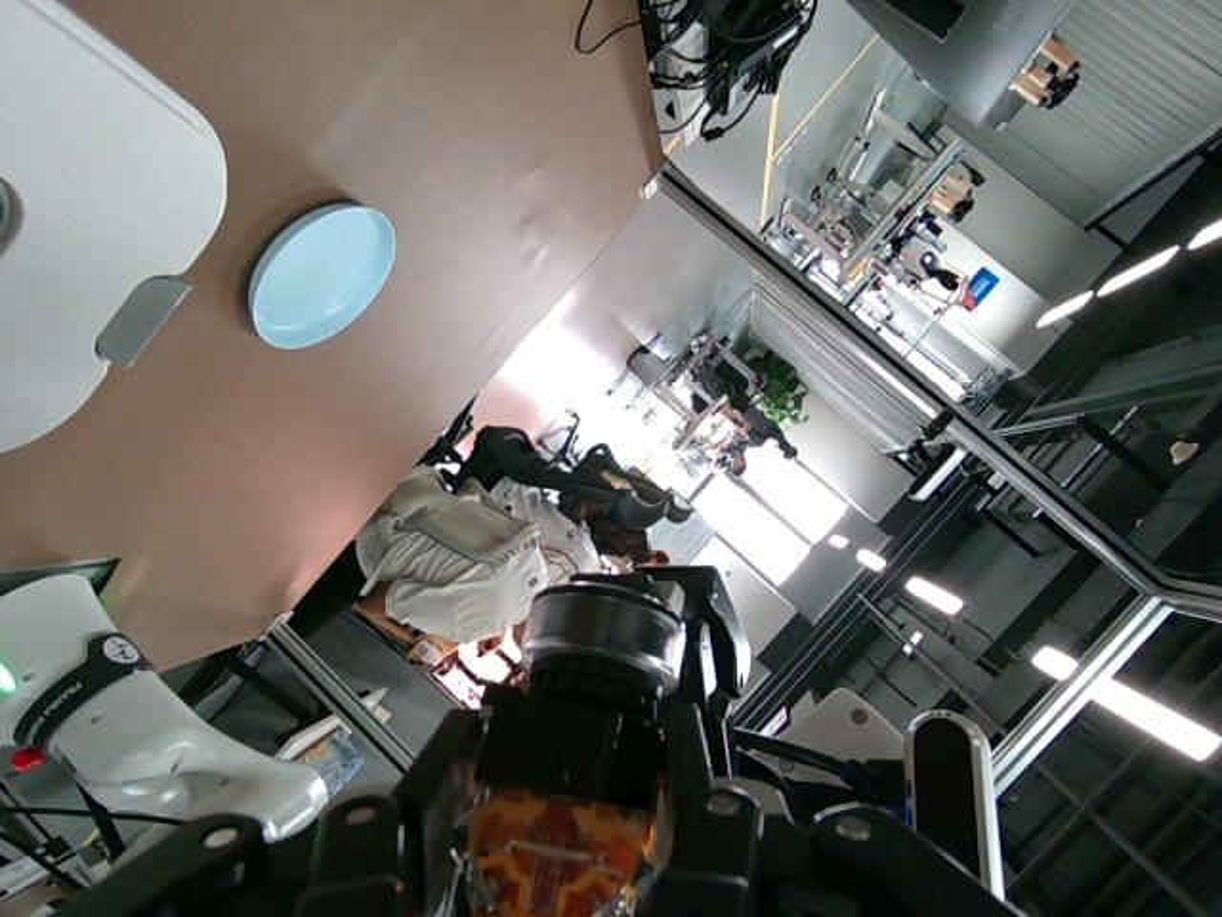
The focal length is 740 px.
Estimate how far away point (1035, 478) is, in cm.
123.5
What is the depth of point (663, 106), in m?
1.26
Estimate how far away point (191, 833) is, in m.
0.11
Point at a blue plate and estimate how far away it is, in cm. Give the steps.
Pixel: (325, 268)
Opposite edges: (259, 334), (379, 214)
Span in pixels = sqrt((379 - 259)**2 + (334 - 214)**2) = 170 px
Real span ~ 18.7 cm
Distance = focal length * real span / span in pixels = 740 * 18.7 / 170 = 81.4 cm
